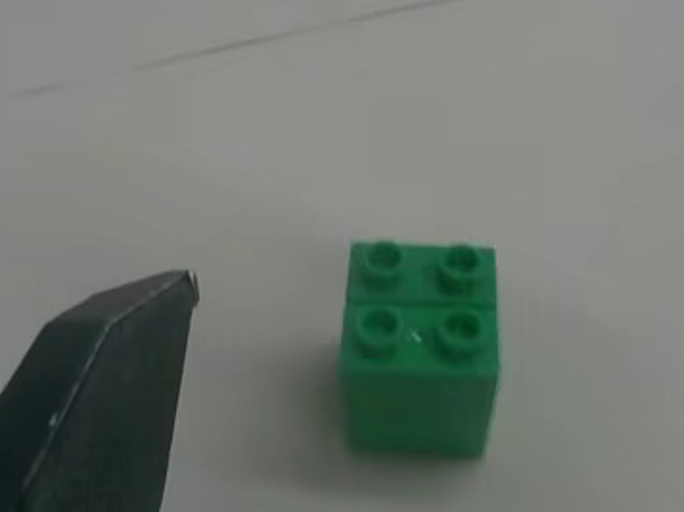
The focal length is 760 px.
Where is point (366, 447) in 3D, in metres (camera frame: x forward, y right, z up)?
(0.161, 0.005, -0.040)

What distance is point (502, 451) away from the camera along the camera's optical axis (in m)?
0.157

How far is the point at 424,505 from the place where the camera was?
15.1 centimetres

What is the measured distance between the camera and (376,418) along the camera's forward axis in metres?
0.153

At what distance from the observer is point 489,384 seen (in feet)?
0.458

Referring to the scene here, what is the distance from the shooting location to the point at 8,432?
63 millimetres

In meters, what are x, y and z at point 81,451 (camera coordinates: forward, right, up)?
(0.066, -0.022, -0.017)

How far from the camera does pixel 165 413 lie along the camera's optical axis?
0.089 metres

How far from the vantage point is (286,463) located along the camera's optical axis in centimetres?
15.6

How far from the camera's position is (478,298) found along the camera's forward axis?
0.150m

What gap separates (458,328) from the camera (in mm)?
145
